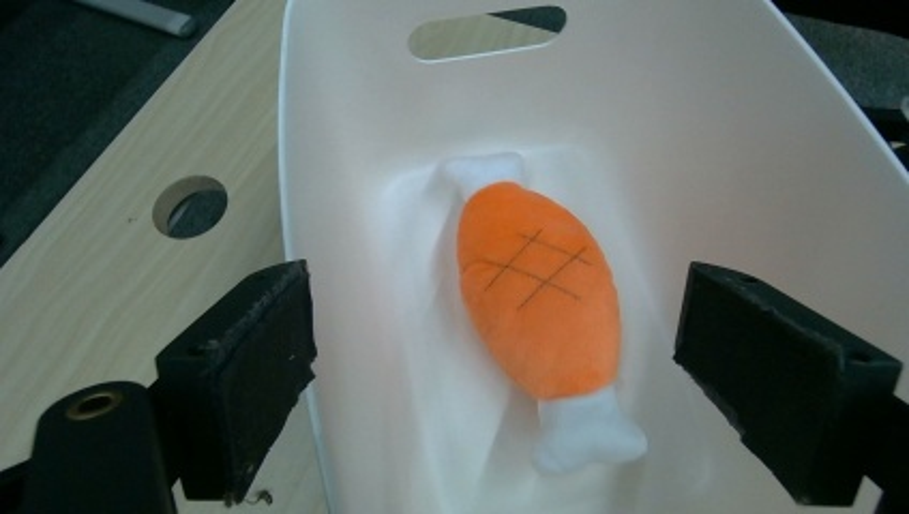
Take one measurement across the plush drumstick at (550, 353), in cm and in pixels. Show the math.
Physical size ≈ 18.0 cm
Edges: (511, 154), (574, 469)
Apparent size = sqrt((574 - 511)^2 + (469 - 154)^2) = 321 px
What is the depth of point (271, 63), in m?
0.358
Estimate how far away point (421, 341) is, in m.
0.265
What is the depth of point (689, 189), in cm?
24.7
